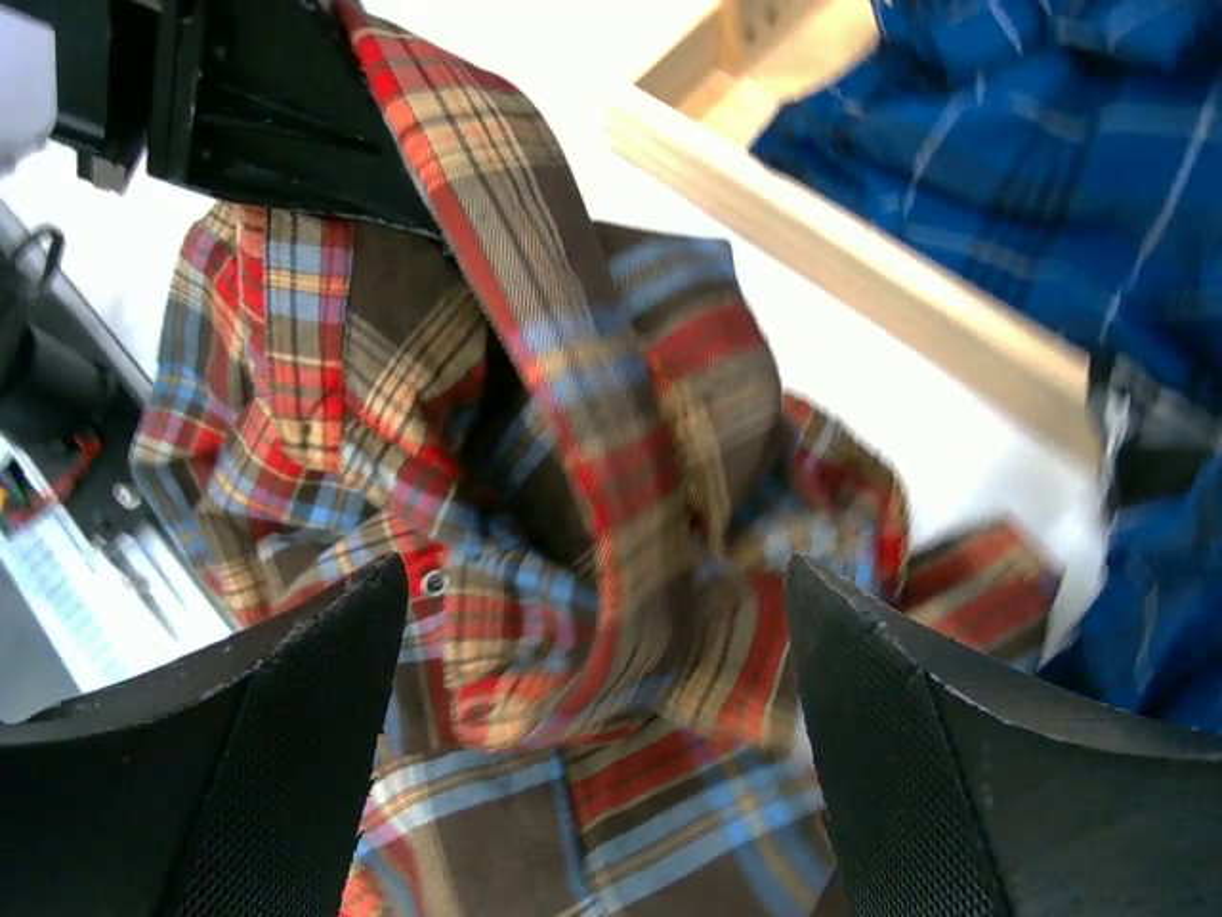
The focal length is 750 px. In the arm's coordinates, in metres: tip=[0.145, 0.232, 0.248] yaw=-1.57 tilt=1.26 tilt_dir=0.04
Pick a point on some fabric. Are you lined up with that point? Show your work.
Fabric: at (541, 411)
Going straight down, the gripper lands at: (616, 609)
Gap right in the picture ≈ -0.015 m
Gap up in the picture ≈ 0.043 m
Picture right, in the arm's axes = (cos(yaw), sin(yaw)) = (cos(-1.57), sin(-1.57)) = (0.001, -1.000)
Picture up, in the arm's axes = (-sin(yaw), cos(yaw)) = (1.000, 0.001)
Move = gap right · picture right + gap up · picture up = -0.015 · (0.001, -1.000) + 0.043 · (1.000, 0.001) = (0.043, 0.015) m
New position = tip + move = (0.145, 0.232) + (0.043, 0.015) = (0.188, 0.247) m
Distance to move = √(0.043² + 0.015²) = 0.046 m
Lined up (within 0.02 m)? 0.046 ≥ 0.02, so no
